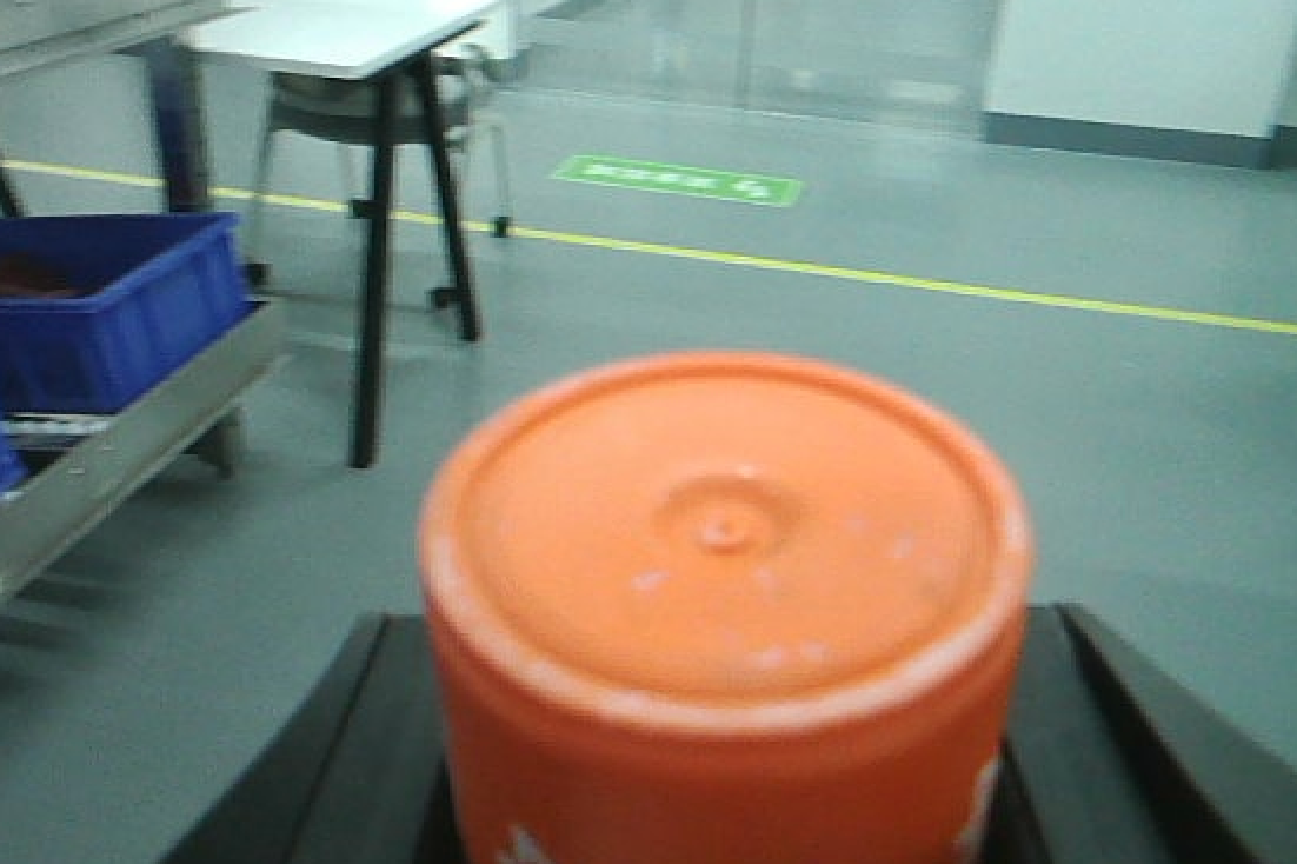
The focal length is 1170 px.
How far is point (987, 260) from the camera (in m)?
3.210
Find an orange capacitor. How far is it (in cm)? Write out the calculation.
Location: (723, 577)
Opposite edges: (436, 662), (1015, 662)
Size in the image = 1015 - 436 = 579 px
Physical size ≈ 3.8 cm
Distance from the camera = focal length × physical size / size in the image = 1170 × 3.8 / 579 = 7.7 cm
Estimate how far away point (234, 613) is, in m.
1.745
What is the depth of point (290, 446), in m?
2.185
